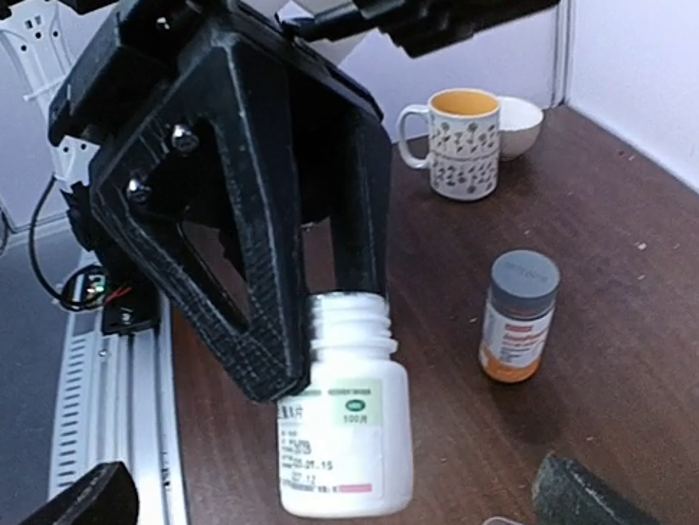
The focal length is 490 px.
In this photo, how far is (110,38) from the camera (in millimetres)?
103

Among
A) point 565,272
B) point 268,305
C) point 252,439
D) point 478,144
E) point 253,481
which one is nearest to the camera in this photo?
point 268,305

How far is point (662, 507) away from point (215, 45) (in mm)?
403

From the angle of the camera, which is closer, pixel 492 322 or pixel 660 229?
pixel 492 322

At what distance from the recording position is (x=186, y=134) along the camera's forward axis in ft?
0.351

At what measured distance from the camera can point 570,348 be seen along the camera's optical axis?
414 mm

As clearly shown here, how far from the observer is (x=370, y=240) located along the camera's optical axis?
128mm

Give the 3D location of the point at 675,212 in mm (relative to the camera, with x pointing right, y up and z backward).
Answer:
(426, 59, -538)

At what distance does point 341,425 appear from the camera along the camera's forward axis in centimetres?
9.3

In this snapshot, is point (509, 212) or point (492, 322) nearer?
point (492, 322)

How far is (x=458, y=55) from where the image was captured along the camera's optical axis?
0.744 meters

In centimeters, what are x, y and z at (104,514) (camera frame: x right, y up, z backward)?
(-5.0, -5.3, -8.4)

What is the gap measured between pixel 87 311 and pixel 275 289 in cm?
50.8

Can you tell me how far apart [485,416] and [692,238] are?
365mm

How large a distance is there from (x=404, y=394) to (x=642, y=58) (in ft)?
2.493

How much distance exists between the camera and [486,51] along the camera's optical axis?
75.8 centimetres

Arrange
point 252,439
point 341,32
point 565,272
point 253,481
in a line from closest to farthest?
1. point 341,32
2. point 253,481
3. point 252,439
4. point 565,272

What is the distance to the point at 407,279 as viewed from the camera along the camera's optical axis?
508 millimetres

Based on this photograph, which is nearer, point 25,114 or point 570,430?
point 570,430

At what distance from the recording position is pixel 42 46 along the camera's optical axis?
0.355 m

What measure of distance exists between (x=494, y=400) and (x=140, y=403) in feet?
1.038

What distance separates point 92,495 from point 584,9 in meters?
0.905

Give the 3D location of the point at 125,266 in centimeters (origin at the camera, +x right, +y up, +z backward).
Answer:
(-25.1, -0.7, -51.0)
